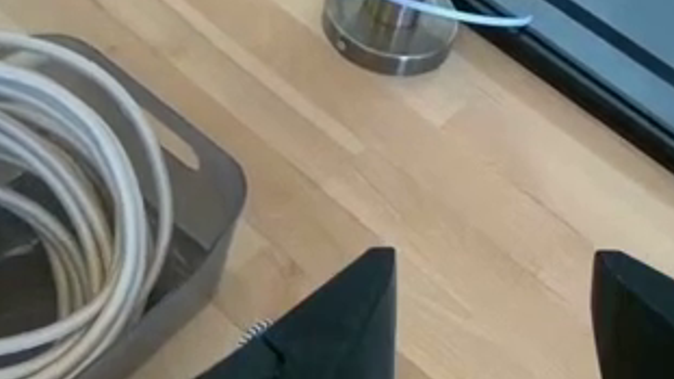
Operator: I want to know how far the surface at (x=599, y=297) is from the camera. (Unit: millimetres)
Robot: 100 mm
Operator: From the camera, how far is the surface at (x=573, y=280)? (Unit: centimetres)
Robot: 41.9 cm
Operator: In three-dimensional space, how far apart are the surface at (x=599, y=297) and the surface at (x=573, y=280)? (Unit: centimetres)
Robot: 33.8 cm
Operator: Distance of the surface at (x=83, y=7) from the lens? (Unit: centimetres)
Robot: 48.1 cm
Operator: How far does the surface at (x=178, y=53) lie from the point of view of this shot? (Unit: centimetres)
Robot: 47.2 cm
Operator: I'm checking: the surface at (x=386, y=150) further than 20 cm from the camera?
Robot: yes
